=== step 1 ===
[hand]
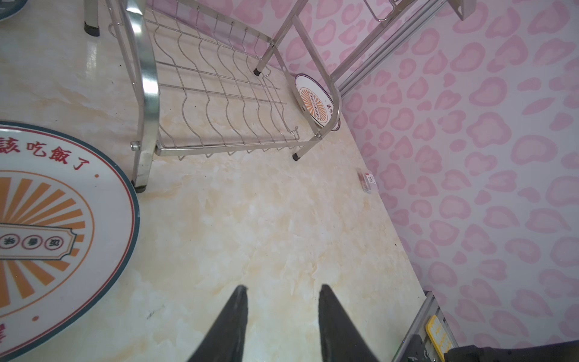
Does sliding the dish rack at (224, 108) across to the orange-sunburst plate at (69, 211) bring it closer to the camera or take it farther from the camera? closer
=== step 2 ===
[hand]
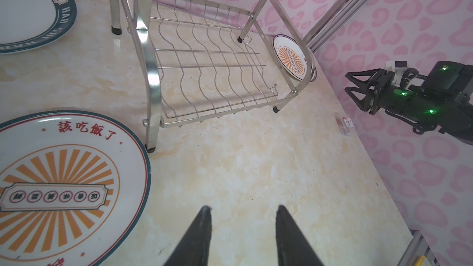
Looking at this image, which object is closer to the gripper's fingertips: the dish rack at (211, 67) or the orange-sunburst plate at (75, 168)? orange-sunburst plate
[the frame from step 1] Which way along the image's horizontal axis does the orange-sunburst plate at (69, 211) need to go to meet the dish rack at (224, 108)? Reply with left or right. right
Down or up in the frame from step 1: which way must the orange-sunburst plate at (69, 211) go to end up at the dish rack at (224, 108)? up
